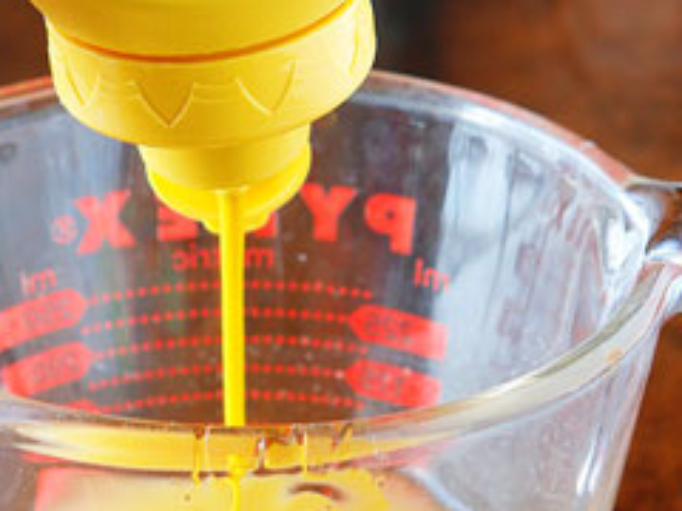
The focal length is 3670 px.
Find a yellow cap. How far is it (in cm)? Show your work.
Position in the image: (220, 100)
Endpoints: (78, 117), (362, 80)
Span in pixels = √((362 − 78)² + (117 − 80)²) = 286 px
Physical span ≈ 3.6 cm
Distance from the camera = focal length × physical span ÷ span in pixels = 3670 × 3.6 ÷ 286 = 46.2 cm
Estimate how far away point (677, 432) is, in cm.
57.9
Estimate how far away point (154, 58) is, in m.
0.45
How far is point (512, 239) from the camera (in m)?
0.53
